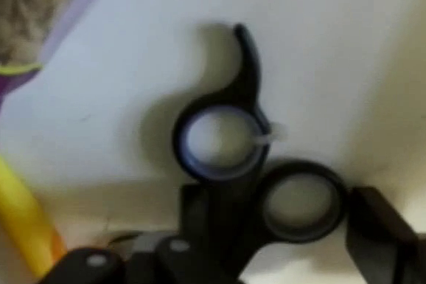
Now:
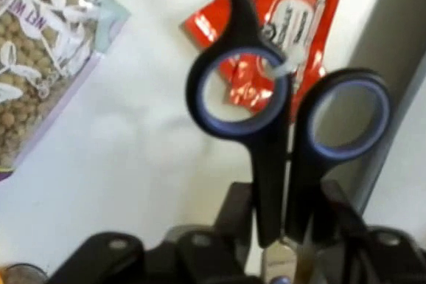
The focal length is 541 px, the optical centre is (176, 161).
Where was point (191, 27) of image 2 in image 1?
out of view
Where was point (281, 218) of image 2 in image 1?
moved
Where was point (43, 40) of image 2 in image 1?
out of view
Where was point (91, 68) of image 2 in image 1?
out of view
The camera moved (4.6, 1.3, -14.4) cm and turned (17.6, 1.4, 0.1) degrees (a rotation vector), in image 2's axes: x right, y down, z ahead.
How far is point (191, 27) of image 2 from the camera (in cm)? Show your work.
In image 1: out of view, so can't triangulate
Depth by eye ≈ 27.1 cm
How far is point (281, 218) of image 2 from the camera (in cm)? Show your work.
In image 1: it moved, so can't triangulate
Depth by eye ≈ 17.0 cm
